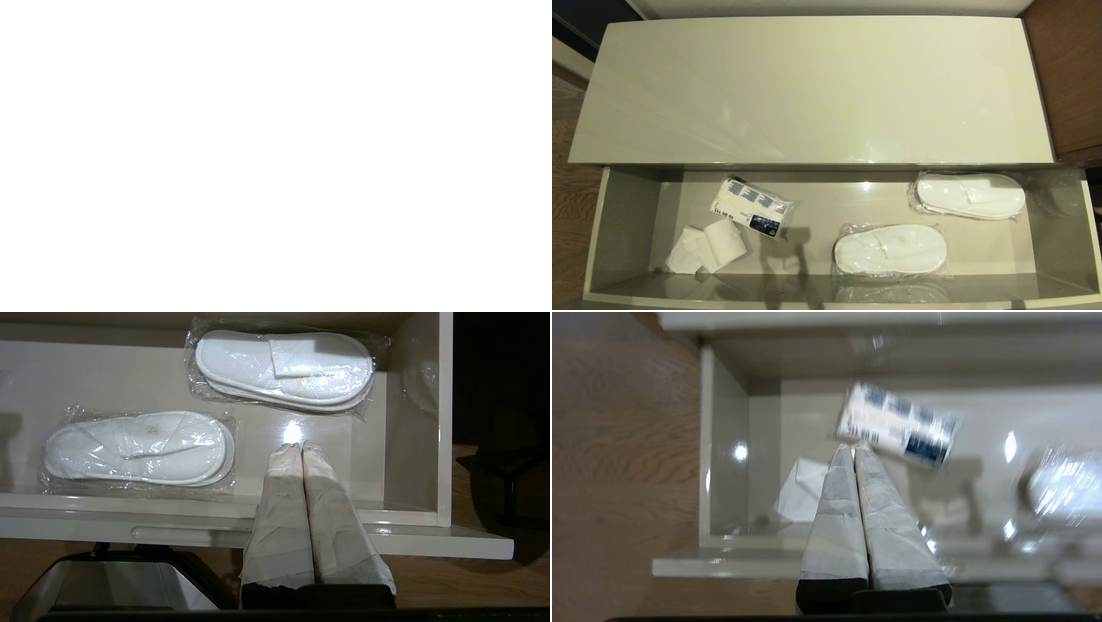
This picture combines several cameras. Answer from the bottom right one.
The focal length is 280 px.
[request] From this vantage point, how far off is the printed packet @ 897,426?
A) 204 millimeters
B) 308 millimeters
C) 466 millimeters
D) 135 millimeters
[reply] C)
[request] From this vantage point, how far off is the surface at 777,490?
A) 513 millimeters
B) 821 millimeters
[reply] A)
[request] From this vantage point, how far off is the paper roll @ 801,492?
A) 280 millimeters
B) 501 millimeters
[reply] B)
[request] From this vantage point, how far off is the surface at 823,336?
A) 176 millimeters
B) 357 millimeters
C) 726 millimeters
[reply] B)
